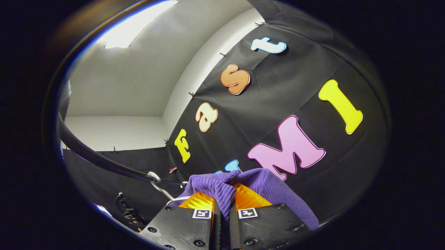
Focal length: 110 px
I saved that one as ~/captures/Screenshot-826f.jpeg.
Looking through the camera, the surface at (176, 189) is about 91 cm away.
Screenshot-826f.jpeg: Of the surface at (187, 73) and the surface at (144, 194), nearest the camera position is the surface at (144, 194).
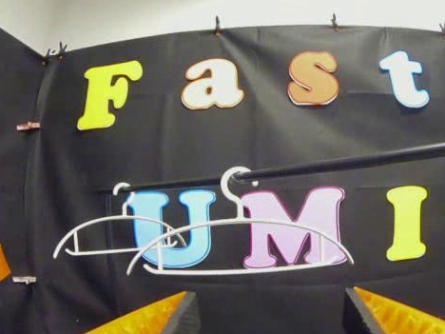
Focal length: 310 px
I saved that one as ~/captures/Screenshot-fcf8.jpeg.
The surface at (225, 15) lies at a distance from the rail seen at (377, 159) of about 119 cm.
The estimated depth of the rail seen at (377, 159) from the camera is 32 cm.
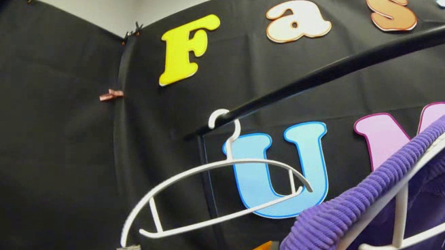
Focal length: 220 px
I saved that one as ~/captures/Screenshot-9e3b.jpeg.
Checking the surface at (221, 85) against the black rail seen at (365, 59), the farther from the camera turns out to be the surface at (221, 85).
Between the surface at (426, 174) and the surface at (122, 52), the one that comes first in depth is the surface at (426, 174).
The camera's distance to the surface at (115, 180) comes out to 80 cm.
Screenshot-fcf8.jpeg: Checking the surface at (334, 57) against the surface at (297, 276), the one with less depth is the surface at (297, 276).
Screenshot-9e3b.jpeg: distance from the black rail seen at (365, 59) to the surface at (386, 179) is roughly 12 cm
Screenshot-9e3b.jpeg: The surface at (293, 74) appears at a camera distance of 63 cm.
